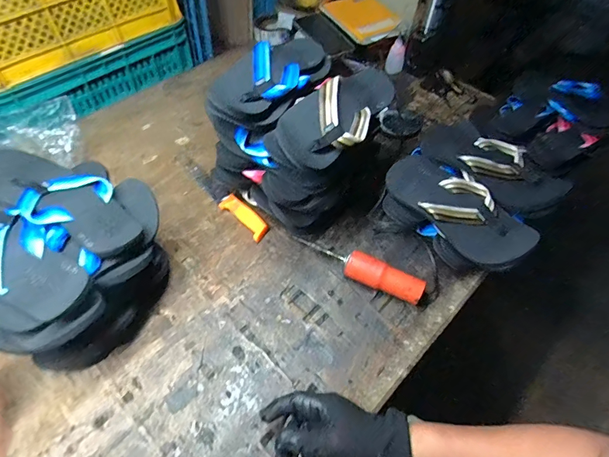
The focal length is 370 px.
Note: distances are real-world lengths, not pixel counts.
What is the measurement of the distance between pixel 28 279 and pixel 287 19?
2.981 feet

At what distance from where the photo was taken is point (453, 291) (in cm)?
61.3

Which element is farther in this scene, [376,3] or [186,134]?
[376,3]

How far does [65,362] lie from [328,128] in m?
0.485

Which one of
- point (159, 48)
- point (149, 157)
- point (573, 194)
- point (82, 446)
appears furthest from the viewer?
point (159, 48)

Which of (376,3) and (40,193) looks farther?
(376,3)

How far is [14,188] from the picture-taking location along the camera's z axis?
0.531 meters

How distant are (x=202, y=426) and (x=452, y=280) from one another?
436 millimetres

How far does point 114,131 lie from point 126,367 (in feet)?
1.813

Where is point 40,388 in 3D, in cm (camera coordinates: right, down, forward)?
(-36.5, 22.1, 51.6)

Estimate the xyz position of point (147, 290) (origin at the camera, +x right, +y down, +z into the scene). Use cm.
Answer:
(-22.9, 9.1, 54.7)

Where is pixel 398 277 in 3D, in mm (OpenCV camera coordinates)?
(146, 76, 579)

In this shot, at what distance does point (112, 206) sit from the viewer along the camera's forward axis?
21.03 inches

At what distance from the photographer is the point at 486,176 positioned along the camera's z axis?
604 mm

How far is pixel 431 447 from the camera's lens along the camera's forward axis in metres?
0.413

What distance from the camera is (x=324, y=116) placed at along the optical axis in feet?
1.738

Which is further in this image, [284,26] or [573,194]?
[284,26]

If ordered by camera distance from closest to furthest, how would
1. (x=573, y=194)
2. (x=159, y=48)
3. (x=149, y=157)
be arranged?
(x=573, y=194)
(x=149, y=157)
(x=159, y=48)

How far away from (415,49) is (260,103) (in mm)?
597

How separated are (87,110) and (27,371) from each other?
2.098 ft

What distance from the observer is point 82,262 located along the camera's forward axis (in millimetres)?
474

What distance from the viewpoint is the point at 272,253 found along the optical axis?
25.76 inches

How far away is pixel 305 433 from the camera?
430 mm
